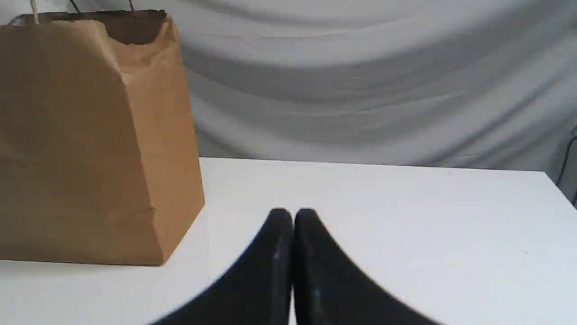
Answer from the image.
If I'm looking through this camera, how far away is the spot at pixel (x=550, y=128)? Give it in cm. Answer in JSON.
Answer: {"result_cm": 128.5}
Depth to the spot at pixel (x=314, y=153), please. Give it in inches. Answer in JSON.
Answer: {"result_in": 51.8}
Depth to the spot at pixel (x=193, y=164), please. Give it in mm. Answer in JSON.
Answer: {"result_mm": 527}
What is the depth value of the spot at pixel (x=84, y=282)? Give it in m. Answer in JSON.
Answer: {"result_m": 0.453}
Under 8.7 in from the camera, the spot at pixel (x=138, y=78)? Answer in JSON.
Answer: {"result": false}
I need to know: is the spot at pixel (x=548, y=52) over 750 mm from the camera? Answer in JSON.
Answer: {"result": true}
